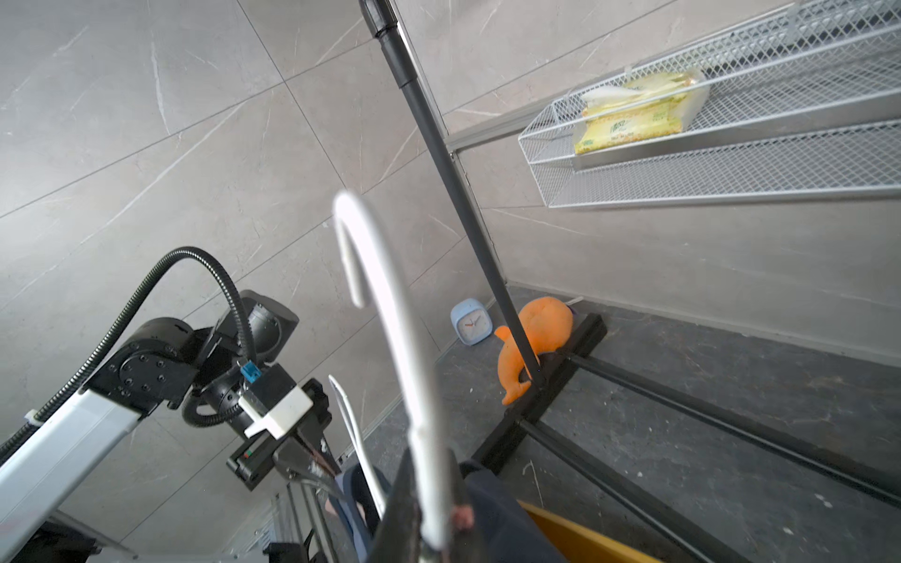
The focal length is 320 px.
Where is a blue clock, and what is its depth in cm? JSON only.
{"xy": [470, 319], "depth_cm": 78.2}
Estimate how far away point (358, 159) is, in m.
0.725
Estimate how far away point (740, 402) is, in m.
0.449
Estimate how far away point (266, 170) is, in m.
0.629
